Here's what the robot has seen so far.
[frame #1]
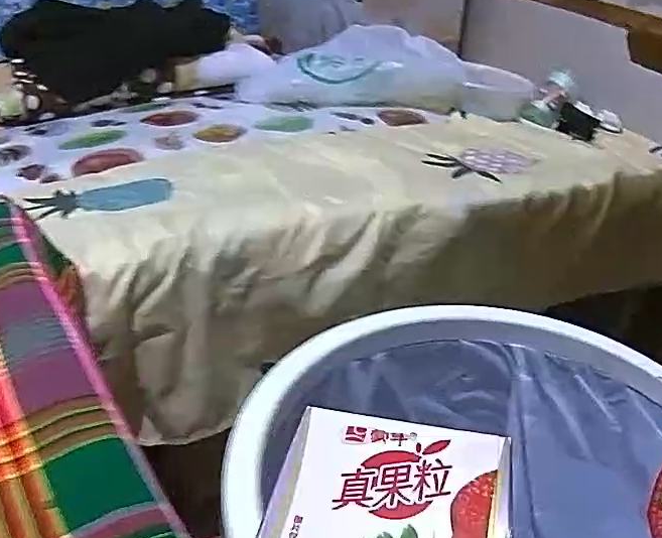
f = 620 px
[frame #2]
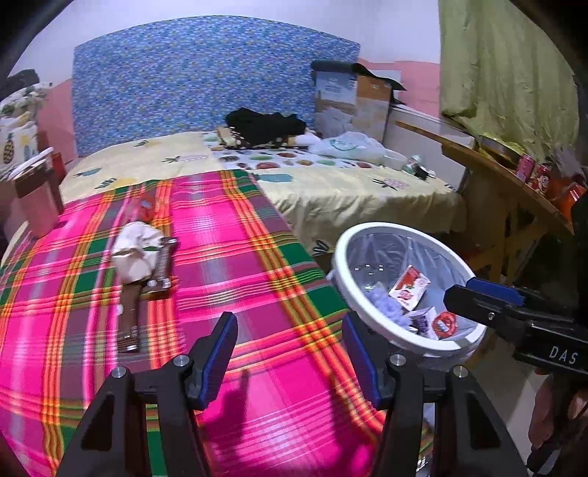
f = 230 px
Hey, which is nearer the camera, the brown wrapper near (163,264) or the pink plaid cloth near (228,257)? the brown wrapper
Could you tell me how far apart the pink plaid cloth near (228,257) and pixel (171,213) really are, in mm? 142 millimetres
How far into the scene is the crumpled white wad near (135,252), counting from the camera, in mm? 189 millimetres
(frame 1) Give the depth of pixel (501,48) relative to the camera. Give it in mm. 1306 millimetres
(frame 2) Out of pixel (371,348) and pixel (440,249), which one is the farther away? pixel (440,249)
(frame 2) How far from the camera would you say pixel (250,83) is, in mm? 1057 millimetres
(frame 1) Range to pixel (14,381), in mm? 245 millimetres
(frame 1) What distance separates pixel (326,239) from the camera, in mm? 616 millimetres
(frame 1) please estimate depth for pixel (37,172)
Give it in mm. 692 millimetres
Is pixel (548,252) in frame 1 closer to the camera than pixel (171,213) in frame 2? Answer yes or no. no
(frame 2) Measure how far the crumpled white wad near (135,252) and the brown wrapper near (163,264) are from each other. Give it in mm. 34 millimetres
